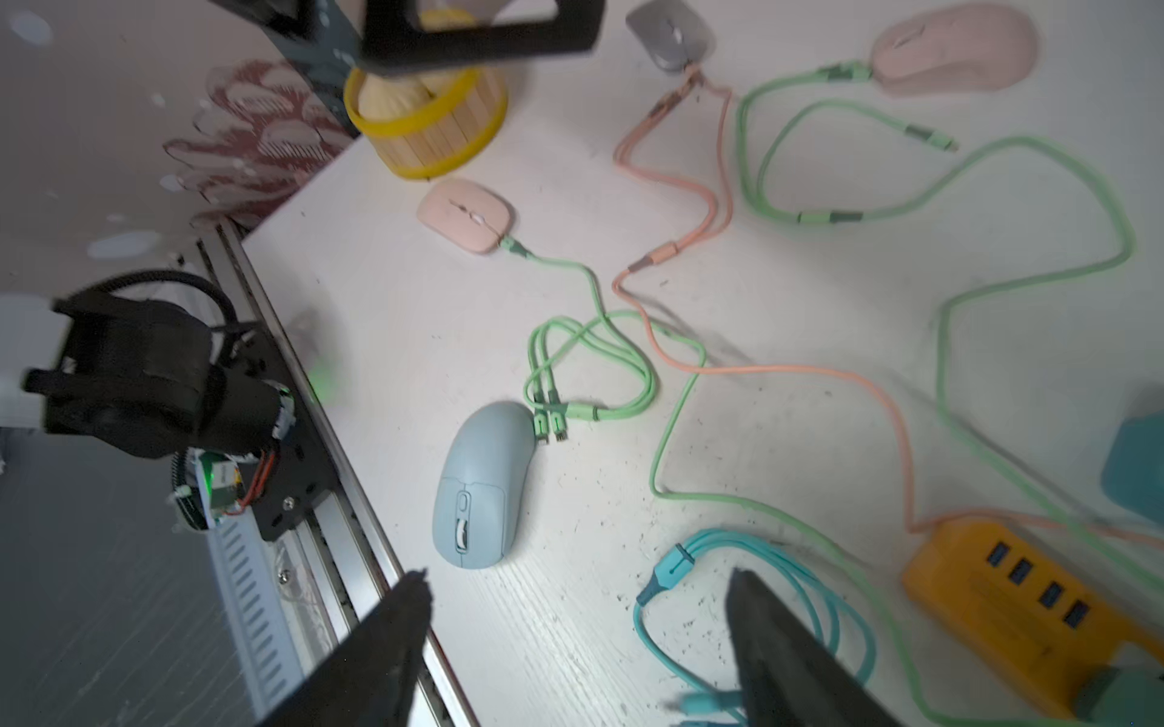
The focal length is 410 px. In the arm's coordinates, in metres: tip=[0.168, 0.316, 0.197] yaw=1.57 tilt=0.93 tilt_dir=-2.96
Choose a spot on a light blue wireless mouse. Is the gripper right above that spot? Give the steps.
Light blue wireless mouse: pixel (482, 487)
Where the gripper would land: (649, 576)
Offset right in the picture ≈ -0.104 m
Offset up in the picture ≈ 0.049 m
Picture right, in the arm's axes = (cos(yaw), sin(yaw)) = (cos(1.57), sin(1.57)) = (0.001, 1.000)
Picture up, in the arm's axes = (-sin(yaw), cos(yaw)) = (-1.000, 0.001)
Move = offset right × picture right + offset up × picture up = -0.104 × (0.001, 1.000) + 0.049 × (-1.000, 0.001) = (-0.049, -0.104) m
Goal = tip + move = (0.168, 0.316) + (-0.049, -0.104) = (0.119, 0.212) m
Distance to move = √((-0.049)² + (-0.104)²) = 0.115 m
Lined up (within 0.02 m)? 0.115 ≥ 0.02, so no
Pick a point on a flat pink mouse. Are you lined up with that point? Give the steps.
Flat pink mouse: pixel (467, 215)
Where the gripper would land: (649, 576)
Offset right in the picture ≈ -0.151 m
Offset up in the picture ≈ 0.285 m
Picture right, in the arm's axes = (cos(yaw), sin(yaw)) = (cos(1.57), sin(1.57)) = (0.001, 1.000)
Picture up, in the arm's axes = (-sin(yaw), cos(yaw)) = (-1.000, 0.001)
Move = offset right × picture right + offset up × picture up = -0.151 × (0.001, 1.000) + 0.285 × (-1.000, 0.001) = (-0.285, -0.151) m
Goal = tip + move = (0.168, 0.316) + (-0.285, -0.151) = (-0.117, 0.165) m
Distance to move = √((-0.285)² + (-0.151)²) = 0.323 m
Lined up (within 0.02 m)? 0.323 ≥ 0.02, so no
